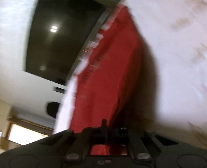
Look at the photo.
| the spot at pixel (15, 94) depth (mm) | 2079 |
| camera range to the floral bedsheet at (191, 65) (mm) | 101 |
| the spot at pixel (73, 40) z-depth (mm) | 1127 |
